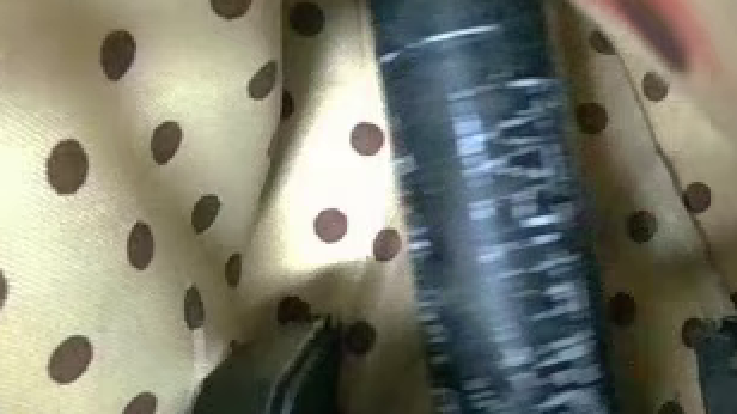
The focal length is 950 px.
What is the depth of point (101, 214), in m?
0.073
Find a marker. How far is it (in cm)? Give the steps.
Location: (508, 300)
Opposite edges: (424, 332), (599, 303)
Apparent size = √((599 − 424)² + (332 − 303)²) = 177 px
Actual size ≈ 1.7 cm
Distance from the camera = focal length × actual size ÷ apparent size = 950 × 1.7 ÷ 177 = 9.1 cm
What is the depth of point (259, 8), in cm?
8.1
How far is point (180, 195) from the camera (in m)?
0.081
